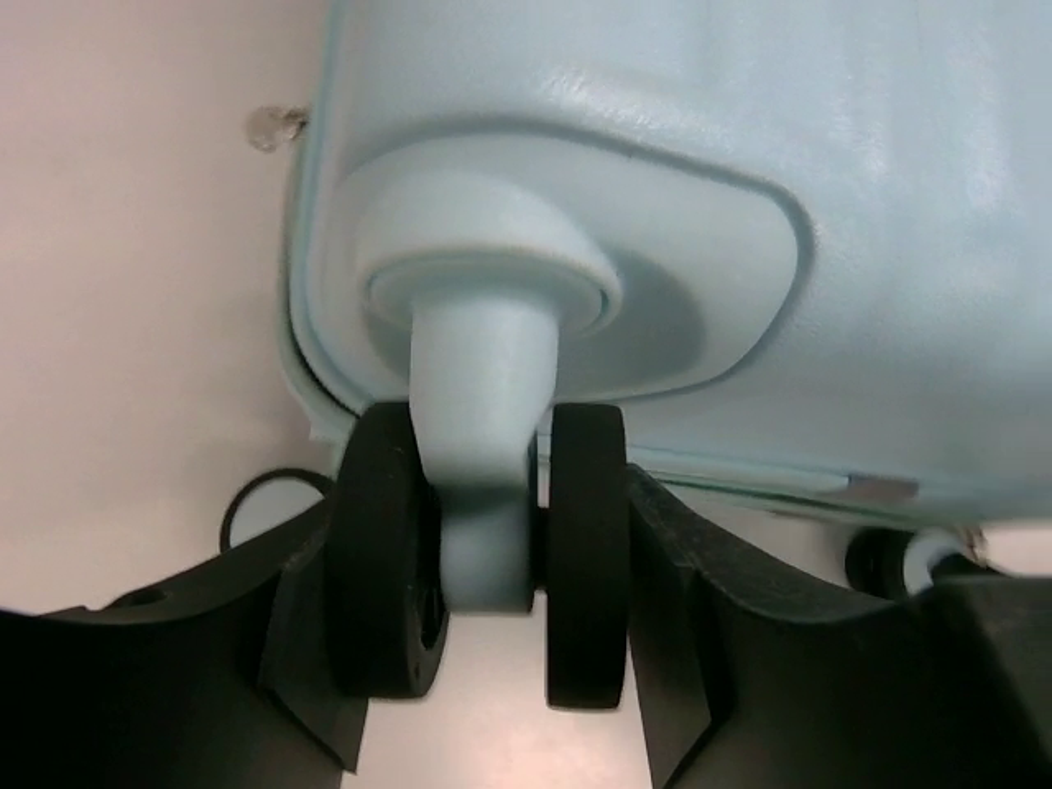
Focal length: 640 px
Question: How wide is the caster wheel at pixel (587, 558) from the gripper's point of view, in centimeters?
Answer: Around 1.2 centimeters across.

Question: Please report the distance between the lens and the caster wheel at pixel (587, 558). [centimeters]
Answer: About 9.4 centimeters from the camera.

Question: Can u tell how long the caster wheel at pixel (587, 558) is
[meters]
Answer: Maybe 0.048 meters.

